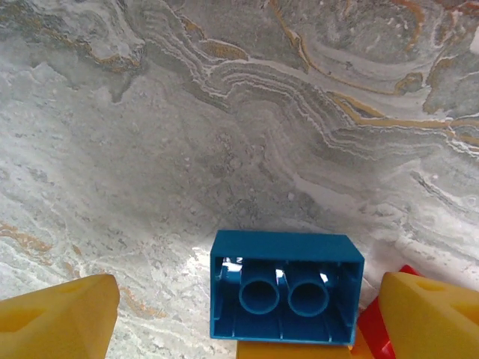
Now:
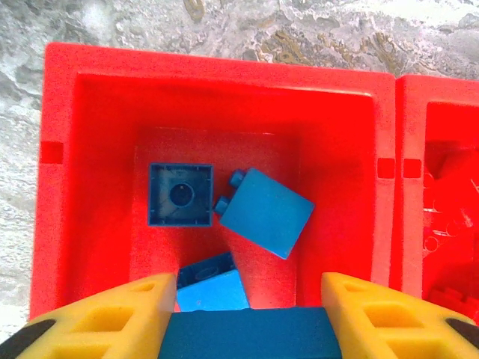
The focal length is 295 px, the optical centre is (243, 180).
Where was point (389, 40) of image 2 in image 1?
out of view
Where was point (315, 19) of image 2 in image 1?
out of view
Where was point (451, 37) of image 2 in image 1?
out of view
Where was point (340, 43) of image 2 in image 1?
out of view
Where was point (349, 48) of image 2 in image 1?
out of view
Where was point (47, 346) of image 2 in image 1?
on the gripper
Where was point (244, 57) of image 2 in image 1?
out of view
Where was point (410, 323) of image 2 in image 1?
on the gripper
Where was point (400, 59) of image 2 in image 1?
out of view
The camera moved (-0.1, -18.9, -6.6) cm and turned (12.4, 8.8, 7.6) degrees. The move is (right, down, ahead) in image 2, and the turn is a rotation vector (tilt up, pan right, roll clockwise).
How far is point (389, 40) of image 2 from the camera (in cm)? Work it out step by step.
Match in image 1: out of view, so can't triangulate
Depth by eye ≈ 19.0 cm
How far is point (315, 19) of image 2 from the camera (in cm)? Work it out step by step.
Match in image 1: out of view, so can't triangulate
Depth by eye ≈ 18.4 cm
